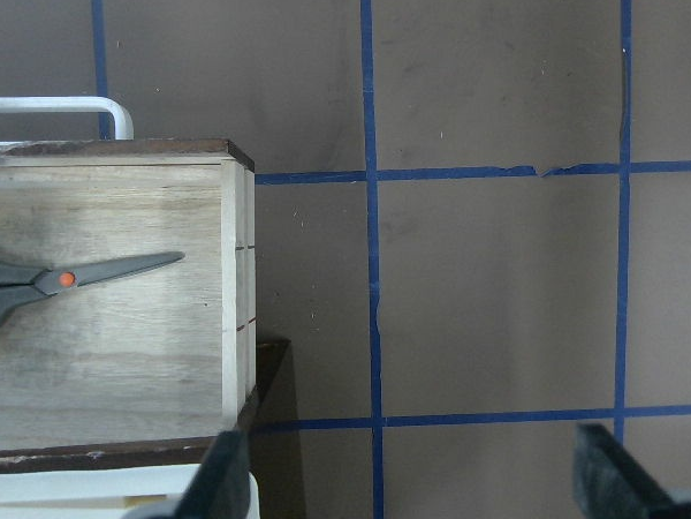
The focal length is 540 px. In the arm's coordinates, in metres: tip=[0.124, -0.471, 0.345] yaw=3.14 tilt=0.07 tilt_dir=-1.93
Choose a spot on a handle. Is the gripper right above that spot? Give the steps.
Handle: pixel (28, 104)
Where the gripper would land: (374, 290)
Gap right in the image ≈ -0.227 m
Gap up in the image ≈ 0.148 m
Image right, in the arm's axes = (cos(yaw), sin(yaw)) = (cos(3.14), sin(3.14)) = (-1.000, 0.002)
Image up, in the arm's axes = (-sin(yaw), cos(yaw)) = (-0.002, -1.000)
Move = gap right × image right + gap up × image up = -0.227 × (-1.000, 0.002) + 0.148 × (-0.002, -1.000) = (0.227, -0.148) m
New position = tip + move = (0.124, -0.471) + (0.227, -0.148) = (0.351, -0.619) m
Distance to move = √(0.227² + (-0.148)²) = 0.271 m
Lined up (within 0.02 m)? 0.271 ≥ 0.02, so no
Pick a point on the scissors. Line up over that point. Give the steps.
Scissors: pixel (21, 285)
Where the gripper would land: (374, 290)
Gap right in the image ≈ -0.253 m
Gap up in the image ≈ 0.027 m
Image right, in the arm's axes = (cos(yaw), sin(yaw)) = (cos(3.14), sin(3.14)) = (-1.000, 0.002)
Image up, in the arm's axes = (-sin(yaw), cos(yaw)) = (-0.002, -1.000)
Move = gap right × image right + gap up × image up = -0.253 × (-1.000, 0.002) + 0.027 × (-0.002, -1.000) = (0.253, -0.028) m
New position = tip + move = (0.124, -0.471) + (0.253, -0.028) = (0.377, -0.499) m
Distance to move = √(0.253² + (-0.028)²) = 0.255 m
Lined up before moving (within 0.02 m)? 0.255 ≥ 0.02, so no
